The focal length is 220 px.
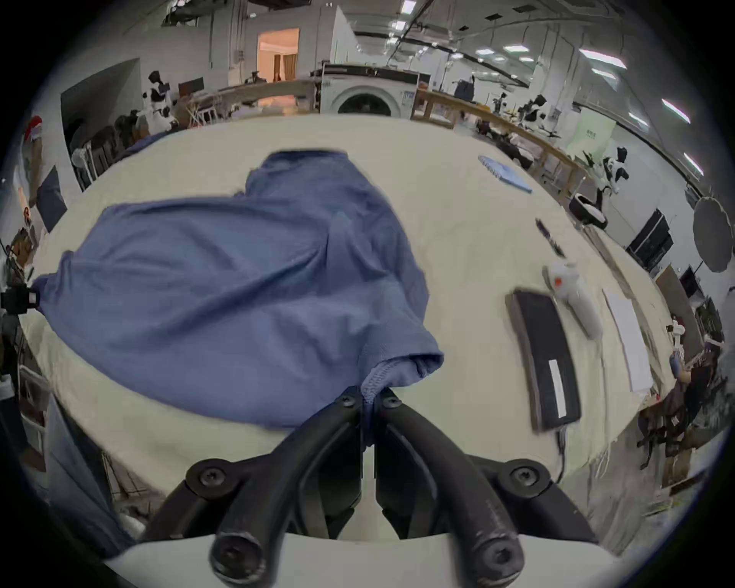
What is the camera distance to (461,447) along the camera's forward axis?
13.0 centimetres

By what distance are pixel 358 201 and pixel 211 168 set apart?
0.367m

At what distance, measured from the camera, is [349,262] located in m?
0.198

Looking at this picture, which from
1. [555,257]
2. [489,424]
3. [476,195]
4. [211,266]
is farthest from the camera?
[476,195]

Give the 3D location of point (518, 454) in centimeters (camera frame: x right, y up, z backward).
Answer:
(13.0, -13.8, -12.3)

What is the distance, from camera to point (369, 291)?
18.2cm

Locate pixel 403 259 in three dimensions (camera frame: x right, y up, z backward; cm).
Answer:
(3.7, 3.5, -21.7)

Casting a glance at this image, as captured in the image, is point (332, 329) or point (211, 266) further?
point (211, 266)

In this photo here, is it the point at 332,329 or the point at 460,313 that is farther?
the point at 460,313

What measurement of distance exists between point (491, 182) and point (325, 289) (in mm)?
500

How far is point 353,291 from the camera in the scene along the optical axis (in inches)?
7.32

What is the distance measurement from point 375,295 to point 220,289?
0.125 meters

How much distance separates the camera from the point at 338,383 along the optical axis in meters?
0.128

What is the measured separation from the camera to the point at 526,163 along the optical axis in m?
2.810

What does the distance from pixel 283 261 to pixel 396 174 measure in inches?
11.56

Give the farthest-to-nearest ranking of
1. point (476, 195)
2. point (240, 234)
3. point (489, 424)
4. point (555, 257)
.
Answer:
point (476, 195) → point (555, 257) → point (240, 234) → point (489, 424)

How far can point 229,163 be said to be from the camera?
35.2cm

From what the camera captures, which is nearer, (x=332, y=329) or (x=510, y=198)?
(x=332, y=329)

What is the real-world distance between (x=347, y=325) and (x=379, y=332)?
2.4 cm

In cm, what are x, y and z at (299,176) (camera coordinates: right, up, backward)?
(-10.5, 18.1, -29.4)

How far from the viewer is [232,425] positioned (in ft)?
0.370

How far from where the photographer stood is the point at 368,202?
0.268 meters

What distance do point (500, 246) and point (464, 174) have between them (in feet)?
0.842
